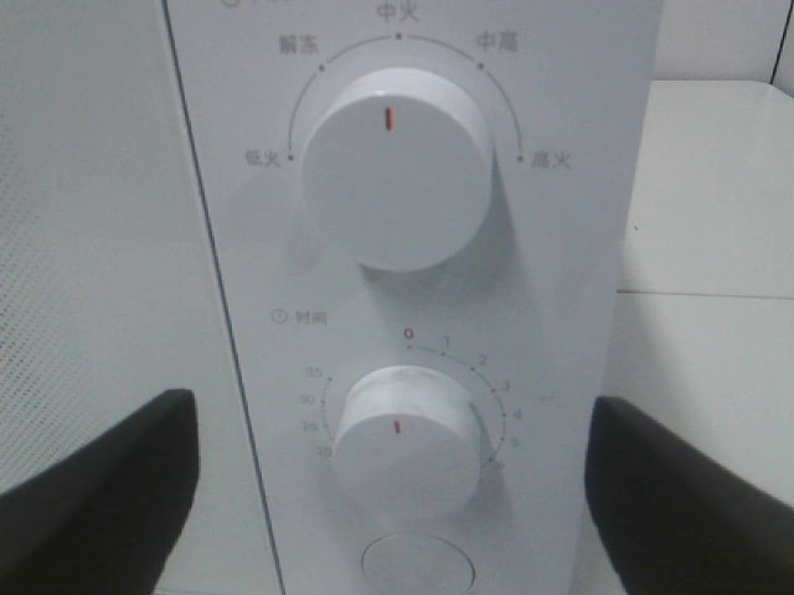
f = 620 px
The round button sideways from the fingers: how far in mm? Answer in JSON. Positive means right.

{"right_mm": 7}

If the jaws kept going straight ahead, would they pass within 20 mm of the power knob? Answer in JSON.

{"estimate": false}

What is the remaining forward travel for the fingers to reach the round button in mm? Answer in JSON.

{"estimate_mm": 46}

